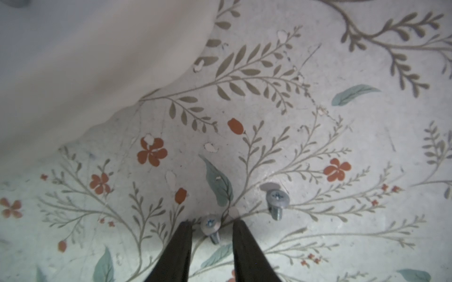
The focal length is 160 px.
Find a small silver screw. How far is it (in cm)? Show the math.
Location: (278, 200)
Edges: (275, 189), (282, 215)
Size in the image = sqrt((282 - 275)^2 + (215 - 189)^2) = 27 px
True size: about 1.6 cm
Distance = focal length * true size / size in the image = 160 * 1.6 / 27 = 9.5 cm
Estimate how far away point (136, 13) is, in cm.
7.5
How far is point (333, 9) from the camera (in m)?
0.073
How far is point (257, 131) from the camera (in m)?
0.084
